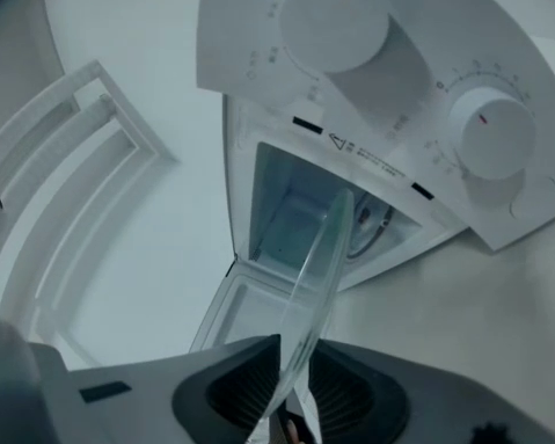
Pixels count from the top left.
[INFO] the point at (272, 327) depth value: 0.315 m.
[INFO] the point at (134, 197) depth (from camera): 0.696 m.
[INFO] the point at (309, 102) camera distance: 0.078 m.
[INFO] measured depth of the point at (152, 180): 0.751 m.
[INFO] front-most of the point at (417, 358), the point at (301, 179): The point at (417, 358).
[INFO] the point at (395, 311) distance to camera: 0.175 m.
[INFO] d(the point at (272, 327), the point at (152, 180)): 0.838 m.
